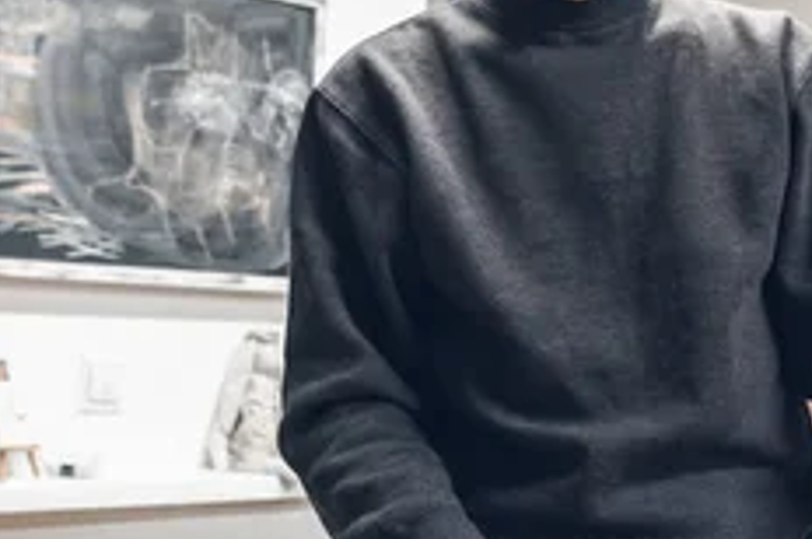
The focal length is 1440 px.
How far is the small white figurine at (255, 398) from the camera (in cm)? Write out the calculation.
Opposite edges: (275, 327), (290, 488)
Real size ≈ 22.4 cm
Size in pixels = √((290 − 275)² + (488 − 327)²) = 162 px
Depth = focal length × real size / size in pixels = 1440 × 22.4 / 162 = 199.1 cm
